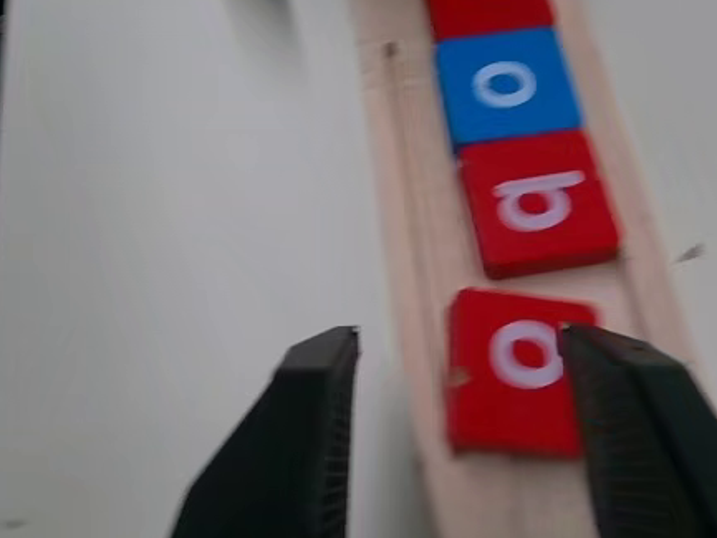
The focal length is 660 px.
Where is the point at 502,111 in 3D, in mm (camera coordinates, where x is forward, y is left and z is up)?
(141, -31, 34)

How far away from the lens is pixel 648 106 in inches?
6.18

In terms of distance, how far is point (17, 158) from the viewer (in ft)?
0.566

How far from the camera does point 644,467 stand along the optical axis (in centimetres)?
6.8

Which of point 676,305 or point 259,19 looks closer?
point 676,305

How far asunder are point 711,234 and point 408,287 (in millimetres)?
70

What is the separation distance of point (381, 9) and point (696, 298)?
103mm

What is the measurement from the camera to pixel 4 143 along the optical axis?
0.175m

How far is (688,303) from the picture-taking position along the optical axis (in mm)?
137

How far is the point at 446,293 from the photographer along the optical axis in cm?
13.3

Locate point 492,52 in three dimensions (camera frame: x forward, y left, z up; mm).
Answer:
(148, -31, 49)

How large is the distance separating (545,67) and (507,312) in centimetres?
5.9

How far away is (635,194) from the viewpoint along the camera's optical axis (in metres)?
0.144

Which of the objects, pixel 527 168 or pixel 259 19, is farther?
pixel 259 19

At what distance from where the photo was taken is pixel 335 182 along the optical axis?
0.160 metres

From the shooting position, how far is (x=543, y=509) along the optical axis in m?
0.115

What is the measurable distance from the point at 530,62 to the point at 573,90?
0.012 metres

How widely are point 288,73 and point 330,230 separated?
0.048 m

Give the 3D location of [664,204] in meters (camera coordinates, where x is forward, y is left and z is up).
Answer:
(0.146, -0.070, 0.015)

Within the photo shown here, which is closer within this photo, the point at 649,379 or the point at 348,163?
the point at 649,379

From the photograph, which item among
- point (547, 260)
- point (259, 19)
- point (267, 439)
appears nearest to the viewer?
point (267, 439)

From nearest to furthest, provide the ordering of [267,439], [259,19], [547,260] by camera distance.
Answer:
[267,439] < [547,260] < [259,19]

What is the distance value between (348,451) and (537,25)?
114 millimetres
